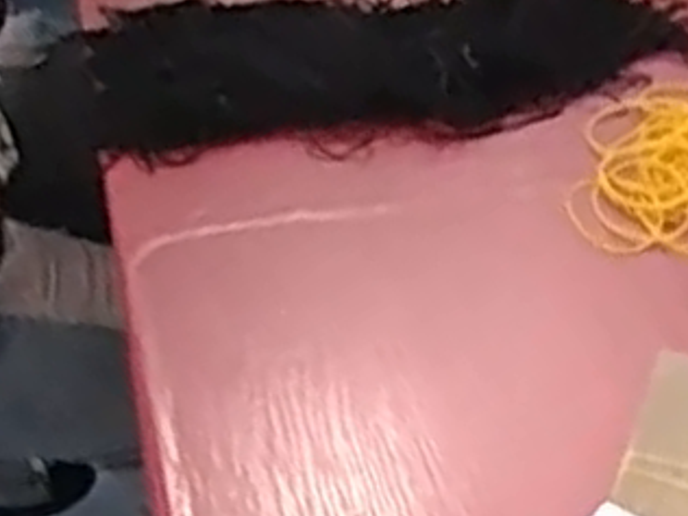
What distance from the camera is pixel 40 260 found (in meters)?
0.962

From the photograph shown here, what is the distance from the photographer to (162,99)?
0.721 m

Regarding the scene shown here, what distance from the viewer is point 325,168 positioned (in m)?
0.691

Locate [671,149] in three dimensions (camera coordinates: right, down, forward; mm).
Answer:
(152, -50, 681)

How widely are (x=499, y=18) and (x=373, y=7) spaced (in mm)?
68

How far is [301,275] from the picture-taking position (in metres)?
0.668

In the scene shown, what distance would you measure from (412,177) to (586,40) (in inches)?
4.99

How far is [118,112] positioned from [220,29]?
7.2cm

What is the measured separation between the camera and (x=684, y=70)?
2.430ft

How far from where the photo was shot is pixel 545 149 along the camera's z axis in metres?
0.701

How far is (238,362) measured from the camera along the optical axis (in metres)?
0.689

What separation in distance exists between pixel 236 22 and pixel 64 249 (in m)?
0.293

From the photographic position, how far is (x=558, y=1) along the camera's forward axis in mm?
760

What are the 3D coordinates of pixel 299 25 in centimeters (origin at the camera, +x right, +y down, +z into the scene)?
(-2.3, -12.0, 77.2)

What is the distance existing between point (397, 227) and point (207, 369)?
11.2cm

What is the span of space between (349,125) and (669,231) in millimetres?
157

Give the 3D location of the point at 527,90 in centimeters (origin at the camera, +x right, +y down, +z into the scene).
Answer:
(9.0, -8.1, 71.7)

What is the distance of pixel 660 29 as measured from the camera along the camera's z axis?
75.5cm
